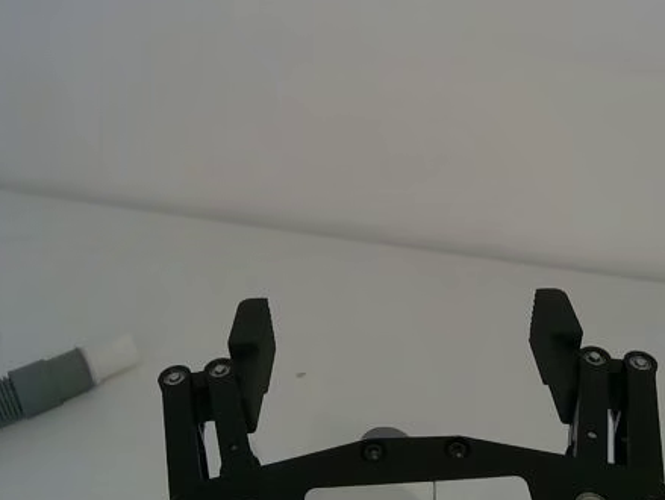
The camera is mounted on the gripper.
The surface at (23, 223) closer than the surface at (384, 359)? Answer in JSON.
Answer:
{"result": false}
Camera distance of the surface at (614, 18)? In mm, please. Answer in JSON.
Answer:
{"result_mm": 366}
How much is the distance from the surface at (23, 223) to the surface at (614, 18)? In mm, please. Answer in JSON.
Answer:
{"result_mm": 494}
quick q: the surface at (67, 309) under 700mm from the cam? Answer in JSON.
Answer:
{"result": true}
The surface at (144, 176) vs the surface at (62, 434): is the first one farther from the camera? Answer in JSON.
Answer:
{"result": true}
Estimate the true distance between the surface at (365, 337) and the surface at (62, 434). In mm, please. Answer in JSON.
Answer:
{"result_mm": 195}
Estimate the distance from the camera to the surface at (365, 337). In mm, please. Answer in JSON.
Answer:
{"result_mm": 421}
